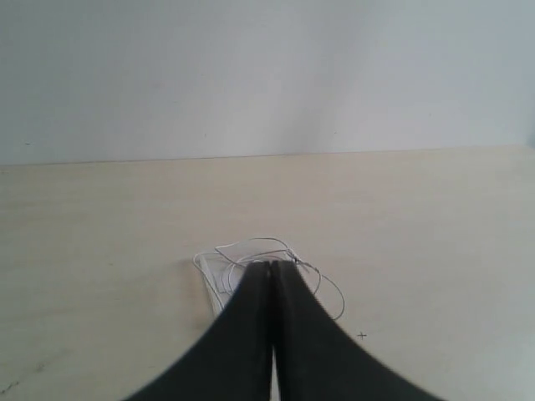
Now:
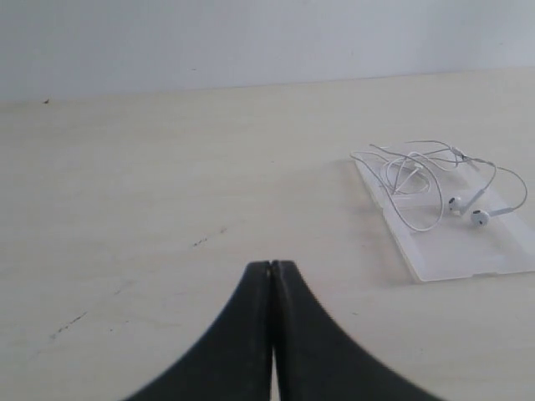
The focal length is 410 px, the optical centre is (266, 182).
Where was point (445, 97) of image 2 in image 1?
[287, 186]
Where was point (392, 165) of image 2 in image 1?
[236, 266]
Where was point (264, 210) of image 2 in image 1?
[93, 335]
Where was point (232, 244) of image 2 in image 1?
[50, 386]
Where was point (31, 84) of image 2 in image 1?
out of view
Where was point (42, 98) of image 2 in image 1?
out of view
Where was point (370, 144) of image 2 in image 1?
[216, 241]
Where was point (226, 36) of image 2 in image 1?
[69, 113]
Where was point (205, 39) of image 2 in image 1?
[42, 115]
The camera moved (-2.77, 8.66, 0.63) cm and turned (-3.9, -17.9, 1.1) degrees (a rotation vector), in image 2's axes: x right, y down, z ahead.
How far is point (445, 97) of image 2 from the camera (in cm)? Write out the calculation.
In image 1: (287, 186)
Lens distortion: small
With the camera's turn undone = (287, 186) rotated by (3.9, 17.9, -1.1) degrees = (422, 155)
Shift in y = 155 − 97 = 58 px
Pixels from centre = 155 − 182 = -27 px
Depth = (focal length × move down − pixels from centre × move ahead) / shift = (410 × 8.66 − (-27) × 0.63) / 58 = (3550.6 − (-17.01)) / 58 = 3567.61 / 58 = 61.5 cm
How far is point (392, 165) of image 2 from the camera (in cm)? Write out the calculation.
In image 1: (236, 266)
Lens distortion: small
With the camera's turn undone = (236, 266) rotated by (3.9, 17.9, -1.1) degrees = (367, 238)
Shift in y = 238 − 165 = 73 px
Pixels from centre = 238 − 182 = 56 px
Depth = (focal length × move down − pixels from centre × move ahead) / shift = (410 × 8.66 − 56 × 0.63) / 73 = (3550.6 − 35.28) / 73 = 3515.32 / 73 = 48.2 cm
